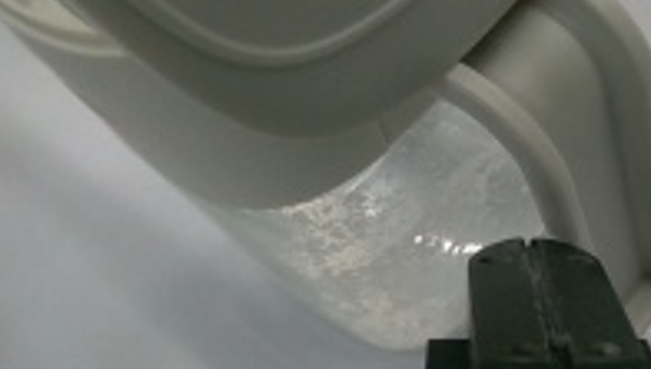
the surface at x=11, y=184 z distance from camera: 264 millimeters.
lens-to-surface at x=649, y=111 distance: 101 millimeters.
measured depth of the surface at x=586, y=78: 97 millimeters.
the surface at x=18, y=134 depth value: 278 millimeters.
